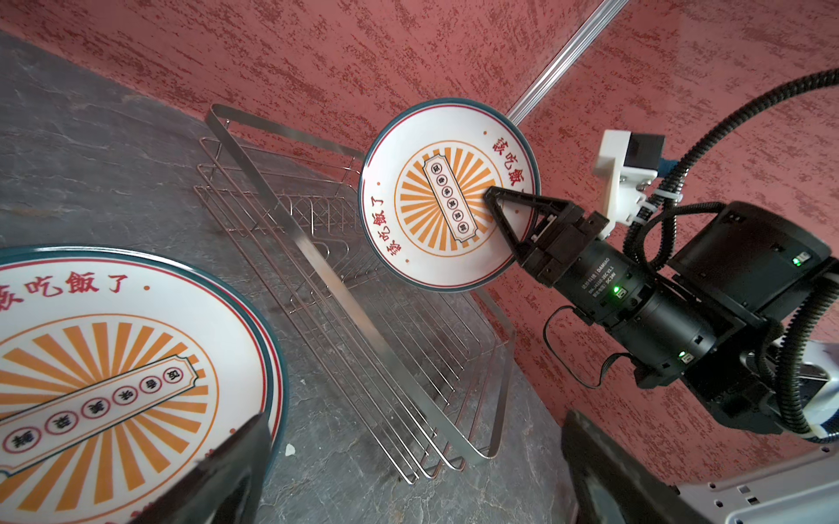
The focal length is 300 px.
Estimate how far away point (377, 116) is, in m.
0.64
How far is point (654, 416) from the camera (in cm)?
62.2
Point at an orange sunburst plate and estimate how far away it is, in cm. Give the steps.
Position in the image: (431, 194)
Edges: (410, 282), (479, 104)
Apparent size = sqrt((479 - 410)**2 + (282 - 104)**2) = 191 px
True size ~ 17.9 cm
Distance from the camera = focal length * true size / apparent size = 300 * 17.9 / 191 = 28.1 cm
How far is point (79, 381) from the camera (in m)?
0.17
